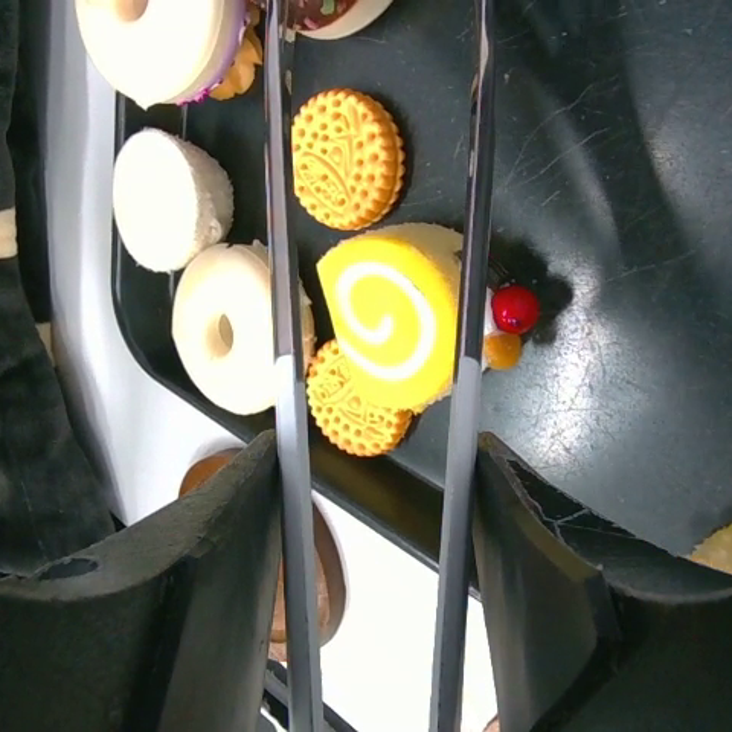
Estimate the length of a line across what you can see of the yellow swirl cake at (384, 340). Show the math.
Physical size ≈ 5.7 cm
Edges: (382, 404), (390, 226)
Apparent size = √((390 − 382)² + (404 − 226)²) = 178 px
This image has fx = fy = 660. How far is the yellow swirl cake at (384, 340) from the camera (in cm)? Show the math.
Depth = focal length × physical size ÷ apparent size = 660 × 5.7 ÷ 178 = 21.1 cm
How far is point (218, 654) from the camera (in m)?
0.079
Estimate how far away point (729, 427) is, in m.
0.185
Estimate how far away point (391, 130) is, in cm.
22.2
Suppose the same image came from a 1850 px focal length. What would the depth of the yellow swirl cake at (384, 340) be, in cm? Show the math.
Depth = focal length × physical size ÷ apparent size = 1850 × 5.7 ÷ 178 = 59.2 cm
